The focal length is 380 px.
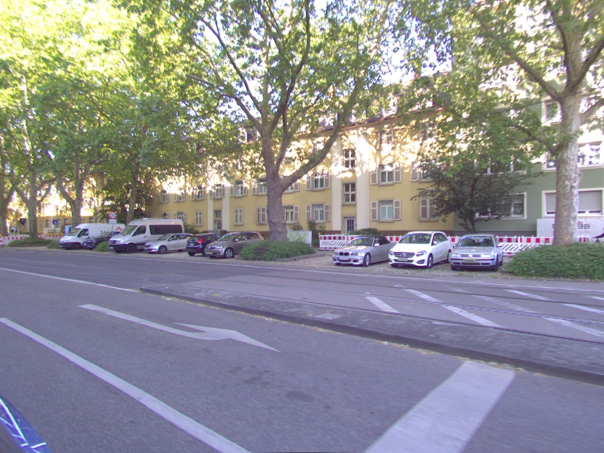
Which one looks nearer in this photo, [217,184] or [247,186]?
[247,186]

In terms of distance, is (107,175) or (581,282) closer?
(581,282)

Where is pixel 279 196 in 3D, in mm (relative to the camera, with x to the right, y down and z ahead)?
(-1304, -1729, 22310)

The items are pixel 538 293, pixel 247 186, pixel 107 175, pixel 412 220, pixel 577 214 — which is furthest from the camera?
pixel 107 175

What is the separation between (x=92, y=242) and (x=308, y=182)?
19.5 m

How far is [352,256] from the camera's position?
55.6 feet

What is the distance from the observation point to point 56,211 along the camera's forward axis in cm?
6680

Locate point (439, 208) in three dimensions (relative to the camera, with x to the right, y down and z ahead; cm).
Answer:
(1028, -129, 2797)

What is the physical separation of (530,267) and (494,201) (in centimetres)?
1099

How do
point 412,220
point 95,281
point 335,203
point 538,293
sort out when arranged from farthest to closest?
point 335,203
point 412,220
point 95,281
point 538,293

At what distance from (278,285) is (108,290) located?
172 inches

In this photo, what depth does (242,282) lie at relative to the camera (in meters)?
10.8

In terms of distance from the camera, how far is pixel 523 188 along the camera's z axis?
24.3 metres

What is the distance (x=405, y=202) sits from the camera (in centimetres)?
2956

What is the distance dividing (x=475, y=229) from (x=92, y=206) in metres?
56.3

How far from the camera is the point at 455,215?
26.8m

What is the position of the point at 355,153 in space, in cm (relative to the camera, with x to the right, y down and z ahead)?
(455, -603, 3208)

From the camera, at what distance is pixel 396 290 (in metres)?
9.43

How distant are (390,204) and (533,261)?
17.7 m

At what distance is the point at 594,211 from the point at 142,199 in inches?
1801

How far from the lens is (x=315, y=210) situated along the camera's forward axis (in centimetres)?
3490

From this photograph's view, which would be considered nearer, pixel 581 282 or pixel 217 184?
pixel 581 282

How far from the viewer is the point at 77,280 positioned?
1166 centimetres
